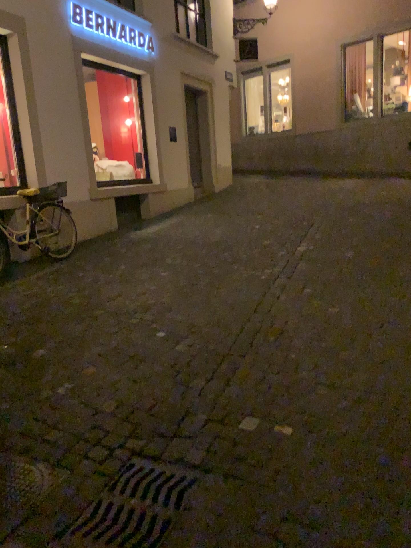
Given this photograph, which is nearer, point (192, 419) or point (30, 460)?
point (30, 460)

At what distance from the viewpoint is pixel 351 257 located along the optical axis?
4.98 meters

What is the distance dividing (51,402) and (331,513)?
1.67 meters

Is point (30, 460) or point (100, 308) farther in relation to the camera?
point (100, 308)

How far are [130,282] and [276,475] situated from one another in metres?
3.03

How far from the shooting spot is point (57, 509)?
1.88m

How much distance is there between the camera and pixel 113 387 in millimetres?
2762

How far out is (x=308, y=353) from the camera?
9.65 ft

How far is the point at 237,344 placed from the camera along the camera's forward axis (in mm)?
3230

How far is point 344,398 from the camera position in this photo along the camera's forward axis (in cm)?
238

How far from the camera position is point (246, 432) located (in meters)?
2.24

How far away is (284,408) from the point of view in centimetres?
238

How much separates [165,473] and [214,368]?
964 millimetres

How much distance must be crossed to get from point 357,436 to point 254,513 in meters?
0.64

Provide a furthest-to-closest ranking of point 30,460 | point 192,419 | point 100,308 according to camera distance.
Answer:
1. point 100,308
2. point 192,419
3. point 30,460

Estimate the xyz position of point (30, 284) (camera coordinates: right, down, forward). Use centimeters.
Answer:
(-183, 18, 473)

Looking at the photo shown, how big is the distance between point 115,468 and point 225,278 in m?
2.77

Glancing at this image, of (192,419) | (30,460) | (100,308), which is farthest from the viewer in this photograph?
(100,308)

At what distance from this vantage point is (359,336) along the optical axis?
10.1ft

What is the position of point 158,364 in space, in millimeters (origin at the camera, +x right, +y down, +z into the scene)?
(-310, 644, 3037)

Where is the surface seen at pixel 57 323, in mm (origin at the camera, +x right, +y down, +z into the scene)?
(-1215, 458, 3746)

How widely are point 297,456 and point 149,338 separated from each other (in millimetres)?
1658
